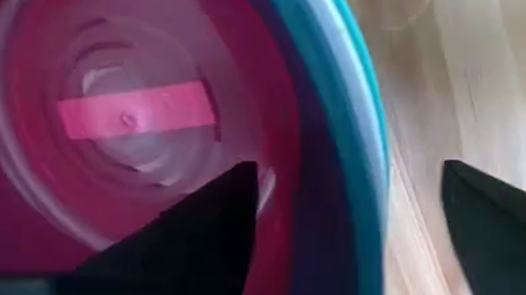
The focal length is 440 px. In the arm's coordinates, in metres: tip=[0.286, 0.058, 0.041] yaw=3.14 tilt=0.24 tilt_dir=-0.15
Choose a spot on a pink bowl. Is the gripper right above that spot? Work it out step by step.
Pink bowl: at (42, 95)
Where the gripper would land: (379, 116)
Gap right in the image ≈ -0.111 m
Gap up in the image ≈ 0.009 m
Image right, in the arm's axes = (cos(yaw), sin(yaw)) = (cos(3.14), sin(3.14)) = (-1.000, 0.002)
Image up, in the arm's axes = (-sin(yaw), cos(yaw)) = (-0.002, -1.000)
Move = gap right × image right + gap up × image up = -0.111 × (-1.000, 0.002) + 0.009 × (-0.002, -1.000) = (0.111, -0.009) m
Target = tip + move = (0.286, 0.058) + (0.111, -0.009) = (0.397, 0.049) m
Distance to move = √(0.111² + (-0.009)²) = 0.111 m
Lined up (within 0.02 m)? 0.111 ≥ 0.02, so no
